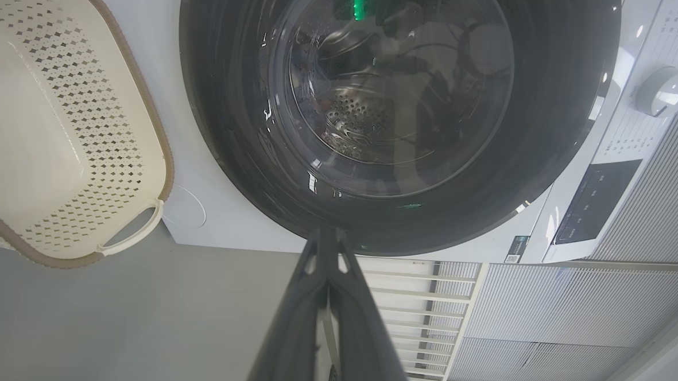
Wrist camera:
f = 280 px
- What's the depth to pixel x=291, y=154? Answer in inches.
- About 15.8 inches from the camera.
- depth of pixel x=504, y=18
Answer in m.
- I'd estimate 0.290 metres.
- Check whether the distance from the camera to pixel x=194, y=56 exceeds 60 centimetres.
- no
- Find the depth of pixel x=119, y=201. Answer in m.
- 0.377 metres, roughly.
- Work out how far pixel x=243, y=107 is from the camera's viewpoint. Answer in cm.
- Somewhere near 35.3 centimetres.
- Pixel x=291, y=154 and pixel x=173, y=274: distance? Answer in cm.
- They're about 42.6 centimetres apart.
